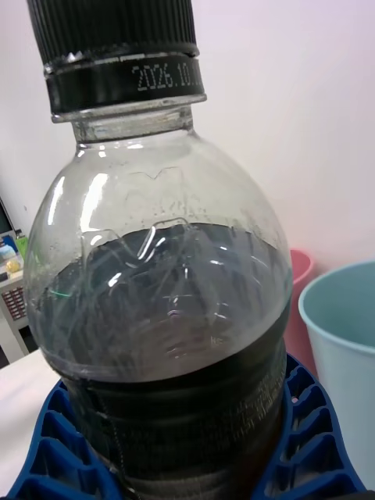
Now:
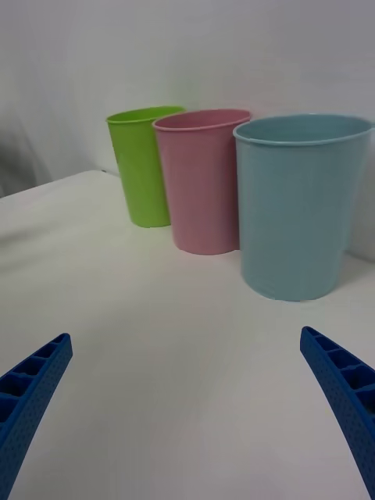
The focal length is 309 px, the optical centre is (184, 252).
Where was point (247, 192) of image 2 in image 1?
[338, 400]
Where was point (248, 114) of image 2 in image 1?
[305, 257]
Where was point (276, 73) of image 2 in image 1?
[332, 209]
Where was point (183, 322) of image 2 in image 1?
out of view
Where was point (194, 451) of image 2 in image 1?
out of view
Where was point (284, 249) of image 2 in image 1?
out of view
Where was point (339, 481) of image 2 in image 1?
out of view
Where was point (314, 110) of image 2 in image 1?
out of view
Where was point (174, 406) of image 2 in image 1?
out of view
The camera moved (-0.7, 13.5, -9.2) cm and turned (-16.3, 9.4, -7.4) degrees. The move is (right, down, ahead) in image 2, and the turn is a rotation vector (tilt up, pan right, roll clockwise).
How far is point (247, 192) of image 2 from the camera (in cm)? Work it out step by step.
In image 1: (338, 400)
Lens distortion: small
Without the rotation = (338, 400) rotated by (16.3, -9.4, 7.4) degrees = (257, 310)
Shift in y = 310 - 192 = 118 px
Pixels from centre = 310 - 252 = 58 px
Depth = (focal length × move down - pixels from centre × move ahead) / shift = (309 × 13.5 - 58 × (-9.2)) / 118 = (4171.5 - (-533.6)) / 118 = 4705.1 / 118 = 39.9 cm
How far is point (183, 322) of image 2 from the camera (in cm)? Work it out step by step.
In image 1: out of view, so can't triangulate
Depth by eye ≈ 42.1 cm
